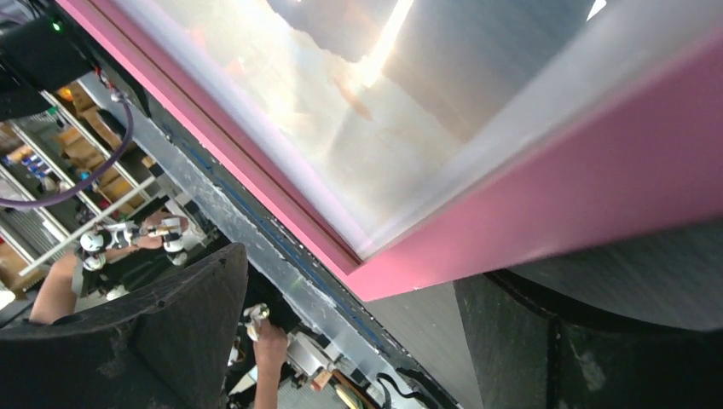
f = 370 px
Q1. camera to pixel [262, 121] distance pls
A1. The camera is 19.7 cm from pixel [262, 121].

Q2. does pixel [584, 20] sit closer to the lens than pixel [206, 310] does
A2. Yep

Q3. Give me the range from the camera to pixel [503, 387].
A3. 10.0 cm, roughly.

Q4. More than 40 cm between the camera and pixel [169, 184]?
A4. Yep

